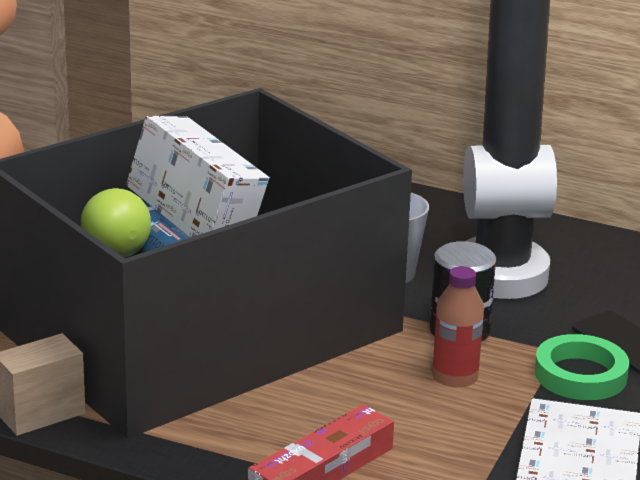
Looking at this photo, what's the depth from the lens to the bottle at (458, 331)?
1.99 m
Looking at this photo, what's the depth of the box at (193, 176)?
2.00 m
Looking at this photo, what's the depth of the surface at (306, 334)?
2.03 m
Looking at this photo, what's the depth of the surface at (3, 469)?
2.93 m
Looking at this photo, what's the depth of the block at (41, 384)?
1.91 m
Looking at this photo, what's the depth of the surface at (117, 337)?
1.87 m
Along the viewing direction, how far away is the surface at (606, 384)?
2.01 m
